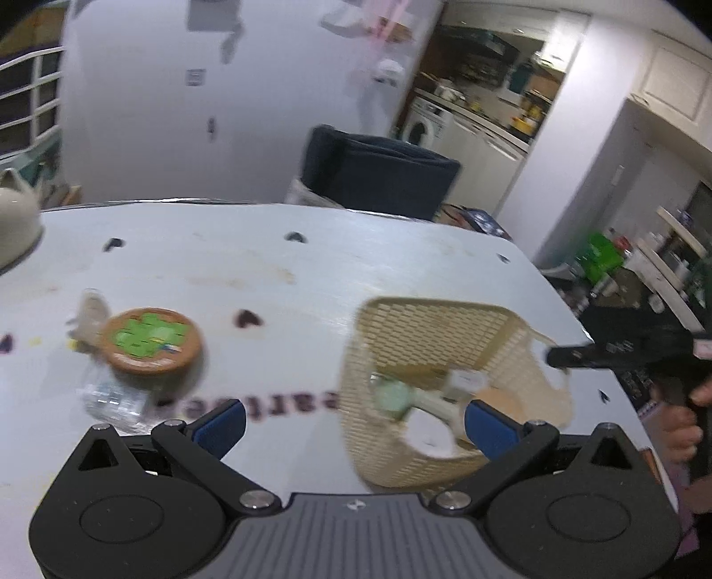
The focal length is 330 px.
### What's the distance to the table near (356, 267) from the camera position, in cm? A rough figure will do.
45 centimetres

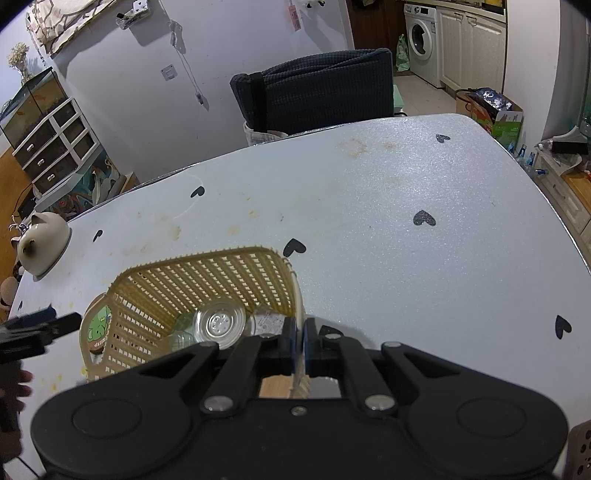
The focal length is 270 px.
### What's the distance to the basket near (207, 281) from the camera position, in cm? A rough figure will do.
24 centimetres

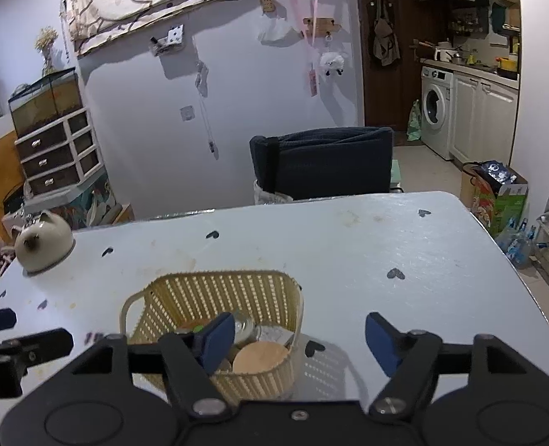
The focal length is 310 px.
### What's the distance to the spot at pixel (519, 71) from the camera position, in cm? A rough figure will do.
123 centimetres

